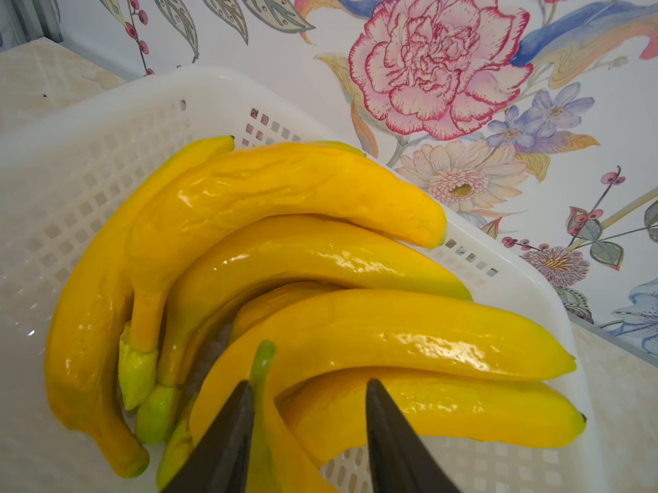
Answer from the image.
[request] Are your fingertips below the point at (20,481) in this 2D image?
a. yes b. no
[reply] b.
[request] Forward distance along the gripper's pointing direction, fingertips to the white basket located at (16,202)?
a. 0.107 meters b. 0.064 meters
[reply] b.
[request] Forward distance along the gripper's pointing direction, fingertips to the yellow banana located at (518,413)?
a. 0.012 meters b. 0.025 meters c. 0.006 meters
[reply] b.
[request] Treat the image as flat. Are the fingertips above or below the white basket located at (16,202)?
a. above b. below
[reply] b.
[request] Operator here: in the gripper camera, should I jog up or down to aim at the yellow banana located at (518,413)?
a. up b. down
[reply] b.
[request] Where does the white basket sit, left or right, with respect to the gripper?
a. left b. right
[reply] a.
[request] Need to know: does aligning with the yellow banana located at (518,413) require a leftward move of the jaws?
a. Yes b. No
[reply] b.
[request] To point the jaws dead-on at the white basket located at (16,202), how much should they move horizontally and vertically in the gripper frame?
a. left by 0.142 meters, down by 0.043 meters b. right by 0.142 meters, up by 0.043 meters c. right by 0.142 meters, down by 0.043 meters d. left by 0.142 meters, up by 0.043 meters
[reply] d.
